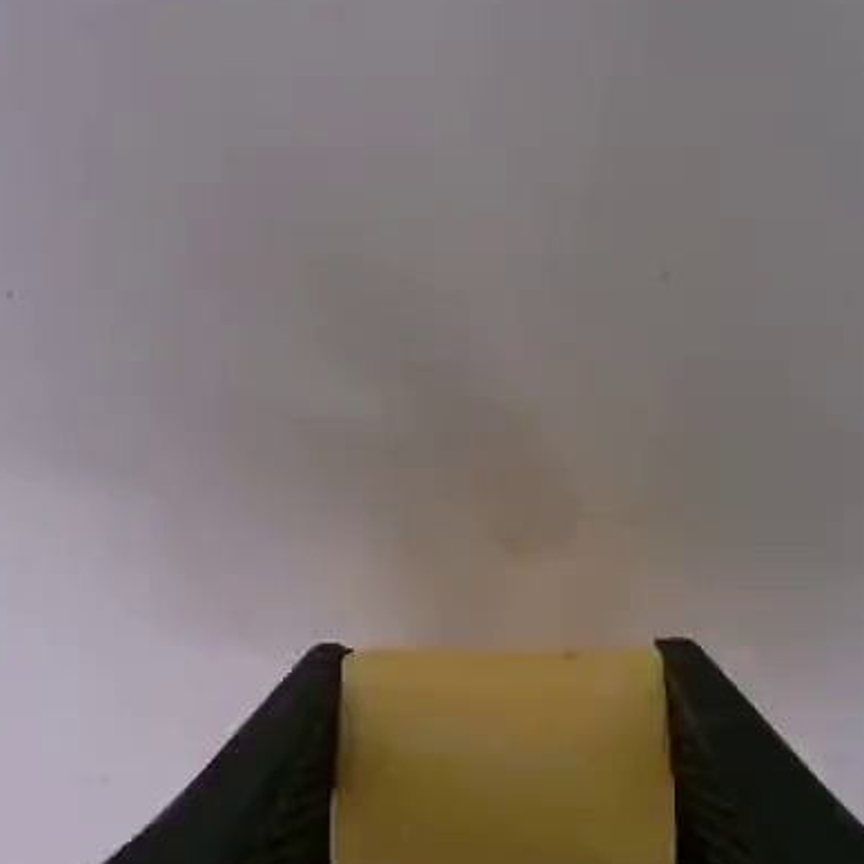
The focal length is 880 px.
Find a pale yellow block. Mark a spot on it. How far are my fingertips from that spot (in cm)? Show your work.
Where the fingertips would meet: pixel (514, 691), depth ≈ 9.5 cm
Pale yellow block: pixel (493, 771), depth ≈ 8.0 cm
Forward = object depth - fingertip depth = 8.0 - 9.5 = -1.5 cm
Right of the fingertips ≈ -0.2 cm
Down from the fingertips ≈ 0.2 cm
Straight-line distance = √(forward² + right² + down²) = √((-1.5)² + (-0.2)² + 0.2²) = 1.5 cm
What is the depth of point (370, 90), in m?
0.084
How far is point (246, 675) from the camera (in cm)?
14.1
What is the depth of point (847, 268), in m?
0.086
